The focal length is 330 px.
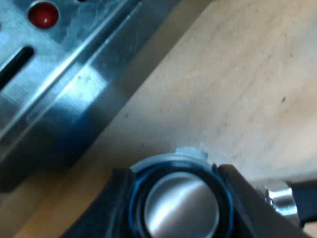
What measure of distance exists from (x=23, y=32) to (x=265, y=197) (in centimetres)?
12.4

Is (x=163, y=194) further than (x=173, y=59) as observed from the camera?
No

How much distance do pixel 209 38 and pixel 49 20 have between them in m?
0.085

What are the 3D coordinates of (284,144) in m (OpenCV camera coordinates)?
(0.062, 0.013, 0.163)

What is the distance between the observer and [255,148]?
0.161m

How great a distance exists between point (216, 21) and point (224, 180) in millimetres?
90

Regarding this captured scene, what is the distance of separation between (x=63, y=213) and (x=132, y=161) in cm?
3.8

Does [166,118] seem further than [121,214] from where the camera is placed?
Yes

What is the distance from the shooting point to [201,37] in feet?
0.535

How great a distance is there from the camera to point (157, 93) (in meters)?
0.158

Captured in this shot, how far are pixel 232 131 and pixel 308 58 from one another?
0.055 m

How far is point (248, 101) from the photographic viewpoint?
0.163 m

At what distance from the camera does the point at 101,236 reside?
0.253 feet

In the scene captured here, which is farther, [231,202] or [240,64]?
[240,64]

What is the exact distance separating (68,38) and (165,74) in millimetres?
63

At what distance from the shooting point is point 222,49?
16.4 centimetres

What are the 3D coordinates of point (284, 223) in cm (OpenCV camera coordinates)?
(3.1, 2.6, 8.1)

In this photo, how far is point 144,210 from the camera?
9.1cm

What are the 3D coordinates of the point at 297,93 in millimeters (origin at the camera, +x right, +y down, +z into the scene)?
(70, -13, 167)

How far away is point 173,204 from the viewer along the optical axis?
92 millimetres

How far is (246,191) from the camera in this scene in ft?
0.319
